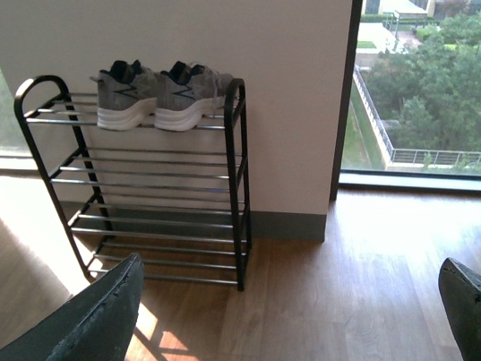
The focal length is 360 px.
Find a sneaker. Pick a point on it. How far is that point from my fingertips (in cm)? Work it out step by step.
Where the fingertips would meet: pixel (290, 267), depth ≈ 10.0 cm
Sneaker: pixel (189, 92), depth ≈ 69.2 cm
Ahead = object depth − fingertip depth = 69.2 − 10.0 = 59.2 cm
Right of the fingertips ≈ -15.0 cm
Down from the fingertips ≈ -20.6 cm
Distance = √(ahead² + right² + down²) = √(59.2² + (-15.0)² + (-20.6)²) = 64.5 cm
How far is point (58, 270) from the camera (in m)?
1.080
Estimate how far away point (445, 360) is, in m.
0.843
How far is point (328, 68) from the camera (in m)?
0.818
